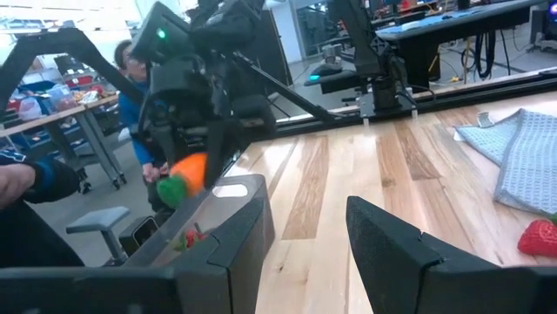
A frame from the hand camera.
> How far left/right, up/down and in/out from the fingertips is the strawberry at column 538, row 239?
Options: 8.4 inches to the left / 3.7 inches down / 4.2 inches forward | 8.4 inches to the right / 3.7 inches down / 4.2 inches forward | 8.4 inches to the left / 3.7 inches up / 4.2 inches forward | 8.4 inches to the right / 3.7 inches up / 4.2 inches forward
8.4 inches to the right / 3.7 inches down / 4.2 inches forward
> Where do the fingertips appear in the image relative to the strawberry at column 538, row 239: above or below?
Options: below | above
above
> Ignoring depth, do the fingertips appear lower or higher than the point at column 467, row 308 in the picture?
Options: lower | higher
higher
